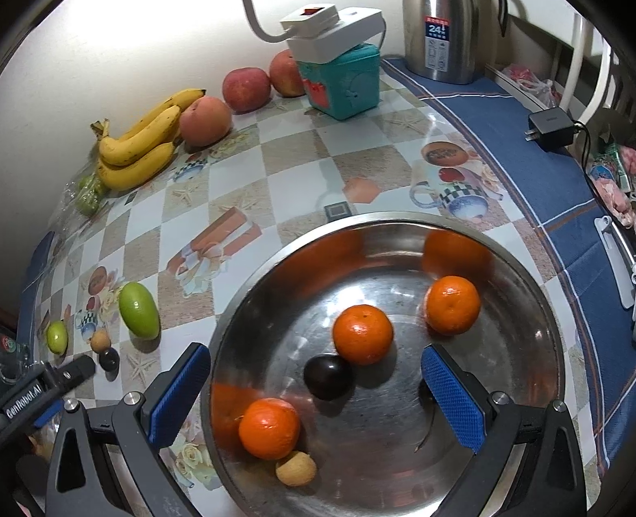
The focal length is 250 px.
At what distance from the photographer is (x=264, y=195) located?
227 mm

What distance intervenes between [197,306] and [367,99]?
28.9 cm

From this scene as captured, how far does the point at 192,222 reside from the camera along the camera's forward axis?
0.234 meters

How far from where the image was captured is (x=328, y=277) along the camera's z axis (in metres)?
0.172

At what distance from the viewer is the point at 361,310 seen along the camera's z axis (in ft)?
0.457

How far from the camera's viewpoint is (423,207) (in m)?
0.193

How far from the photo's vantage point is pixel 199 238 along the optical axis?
222mm

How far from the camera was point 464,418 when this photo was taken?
6.2 cm

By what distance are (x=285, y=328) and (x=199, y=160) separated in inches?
9.82

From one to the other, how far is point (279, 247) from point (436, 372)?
0.486 feet

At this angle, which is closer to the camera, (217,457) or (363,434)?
(217,457)

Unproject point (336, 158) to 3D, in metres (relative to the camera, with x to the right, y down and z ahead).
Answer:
(0.018, -0.100, 0.233)

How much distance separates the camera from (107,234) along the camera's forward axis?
267 mm

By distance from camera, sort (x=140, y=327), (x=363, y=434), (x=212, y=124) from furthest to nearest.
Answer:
(x=212, y=124), (x=140, y=327), (x=363, y=434)

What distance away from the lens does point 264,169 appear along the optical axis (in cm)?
24.3

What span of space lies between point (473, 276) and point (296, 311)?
0.418 feet

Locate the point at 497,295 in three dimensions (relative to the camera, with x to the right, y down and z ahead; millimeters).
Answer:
(125, 23, 140)

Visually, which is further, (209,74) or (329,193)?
(209,74)

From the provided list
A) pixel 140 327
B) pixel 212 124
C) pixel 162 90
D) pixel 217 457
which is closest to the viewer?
pixel 217 457

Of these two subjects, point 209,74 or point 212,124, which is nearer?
point 212,124

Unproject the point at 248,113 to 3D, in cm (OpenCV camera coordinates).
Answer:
(-10.2, -21.9, 31.9)

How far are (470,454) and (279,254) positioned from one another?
0.193 m

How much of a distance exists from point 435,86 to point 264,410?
44.5 cm
